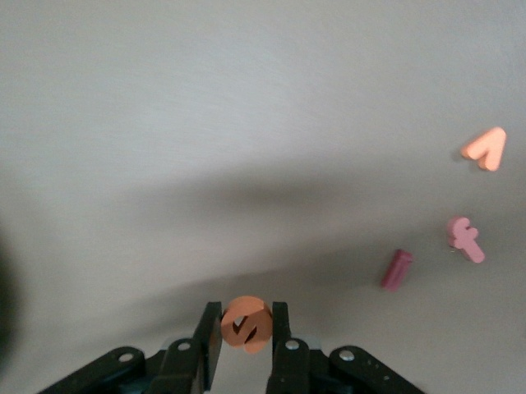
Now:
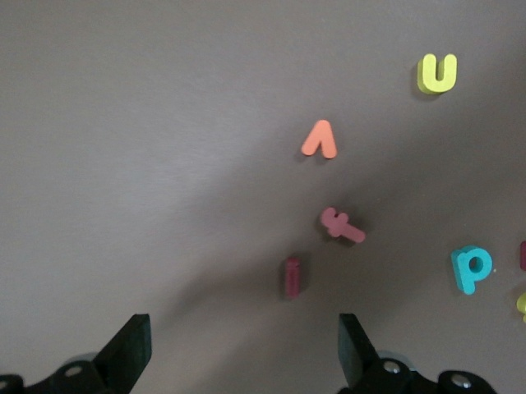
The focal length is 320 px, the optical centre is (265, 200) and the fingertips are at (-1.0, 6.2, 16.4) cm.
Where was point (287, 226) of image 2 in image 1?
[414, 218]
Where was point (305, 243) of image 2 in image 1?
[422, 242]
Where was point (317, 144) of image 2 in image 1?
[484, 151]
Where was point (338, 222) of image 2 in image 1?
[466, 234]
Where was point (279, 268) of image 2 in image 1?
[387, 256]
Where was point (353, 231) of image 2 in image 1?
[475, 250]
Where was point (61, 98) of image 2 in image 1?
out of view
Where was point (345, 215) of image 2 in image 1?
[476, 231]
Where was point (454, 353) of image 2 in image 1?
out of view
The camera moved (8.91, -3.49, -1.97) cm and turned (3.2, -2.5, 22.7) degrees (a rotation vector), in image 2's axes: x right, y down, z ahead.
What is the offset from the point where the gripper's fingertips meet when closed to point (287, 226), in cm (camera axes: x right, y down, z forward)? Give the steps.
Match in image 1: (414, 218)
Lens distortion: small
With the camera's turn undone = (414, 218) rotated by (-3.2, 2.5, -22.7) degrees = (430, 173)
Disparity in x = 430 - 287 = 143 px
Pixels from centre = 430 - 265 = 165 px
Depth = (focal length * move right - pixels from centre * move ahead) / disparity = (320 * 8.91 - 165 * (-1.97)) / 143 = (2851.2 - (-325.05)) / 143 = 3176.25 / 143 = 22.2 cm
Right of the camera = (x - centre x) * depth / focal length = (287 - 265) * 22.2 / 320 = 1.5 cm
Down from the camera = (y - centre y) * depth / focal length = (226 - 200) * 22.2 / 320 = 1.8 cm
Offset = (right, down, depth) - fingertips = (1.5, 1.8, 22.2) - (-1.0, 6.2, 16.4) = (2.5, -4.4, 5.8) cm
Would closing now pinch that exact spot? no
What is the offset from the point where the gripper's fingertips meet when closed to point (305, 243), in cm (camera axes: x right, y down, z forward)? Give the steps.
Match in image 1: (422, 242)
Lens distortion: small
With the camera's turn undone = (422, 242) rotated by (-3.2, 2.5, -22.7) degrees = (448, 192)
Disparity in x = 448 - 305 = 143 px
Pixels from centre = 448 - 265 = 183 px
Depth = (focal length * move right - pixels from centre * move ahead) / disparity = (320 * 8.91 - 183 * (-1.97)) / 143 = (2851.2 - (-360.51)) / 143 = 3211.71 / 143 = 22.5 cm
Right of the camera = (x - centre x) * depth / focal length = (305 - 265) * 22.5 / 320 = 2.8 cm
Down from the camera = (y - centre y) * depth / focal length = (243 - 200) * 22.5 / 320 = 3.0 cm
Offset = (right, down, depth) - fingertips = (2.8, 3.0, 22.5) - (-1.0, 6.2, 16.4) = (3.8, -3.2, 6.1) cm
Would closing now pinch that exact spot? no
